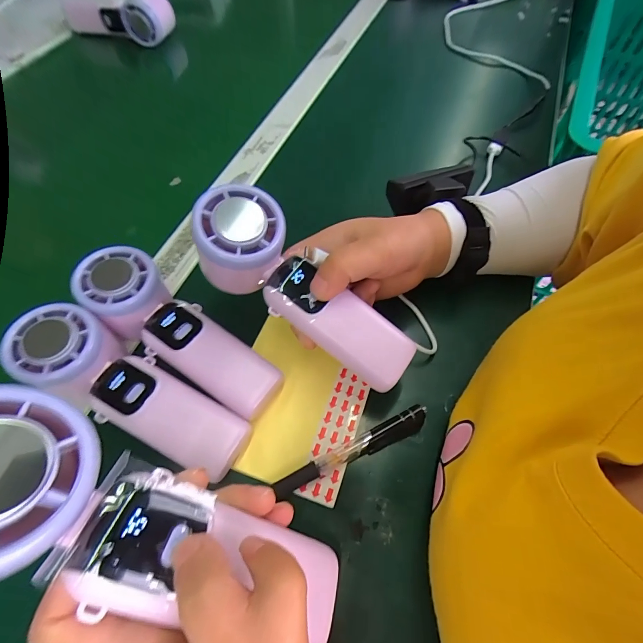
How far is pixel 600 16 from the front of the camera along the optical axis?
421mm

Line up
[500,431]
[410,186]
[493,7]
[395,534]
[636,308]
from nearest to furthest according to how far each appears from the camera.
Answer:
[636,308]
[500,431]
[395,534]
[410,186]
[493,7]

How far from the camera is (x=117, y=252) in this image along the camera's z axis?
0.268m

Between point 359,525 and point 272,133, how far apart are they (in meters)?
0.429

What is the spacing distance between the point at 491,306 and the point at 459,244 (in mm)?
80

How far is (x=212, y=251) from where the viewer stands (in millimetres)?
208

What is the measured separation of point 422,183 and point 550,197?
0.111 metres

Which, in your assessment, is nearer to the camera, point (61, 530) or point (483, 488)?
point (61, 530)

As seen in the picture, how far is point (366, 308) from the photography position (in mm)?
235

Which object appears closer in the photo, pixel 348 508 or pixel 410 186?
pixel 348 508

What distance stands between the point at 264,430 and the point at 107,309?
0.456 feet

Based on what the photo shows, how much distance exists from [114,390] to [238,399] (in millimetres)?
79

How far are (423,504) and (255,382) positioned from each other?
0.142m

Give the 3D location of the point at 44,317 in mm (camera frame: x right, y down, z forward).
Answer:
(-185, -2, 243)

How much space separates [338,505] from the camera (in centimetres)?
23.1

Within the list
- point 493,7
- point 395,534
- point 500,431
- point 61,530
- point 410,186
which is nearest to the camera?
point 61,530

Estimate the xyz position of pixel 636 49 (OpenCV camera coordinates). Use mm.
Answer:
(500, -431, 538)

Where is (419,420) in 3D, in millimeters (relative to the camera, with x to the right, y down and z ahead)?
(70, 71, 247)

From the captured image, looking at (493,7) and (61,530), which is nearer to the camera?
(61,530)

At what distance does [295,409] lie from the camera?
0.872 feet

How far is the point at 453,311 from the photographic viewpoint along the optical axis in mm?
299

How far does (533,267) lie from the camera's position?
0.969ft

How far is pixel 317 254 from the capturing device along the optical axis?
0.225 m
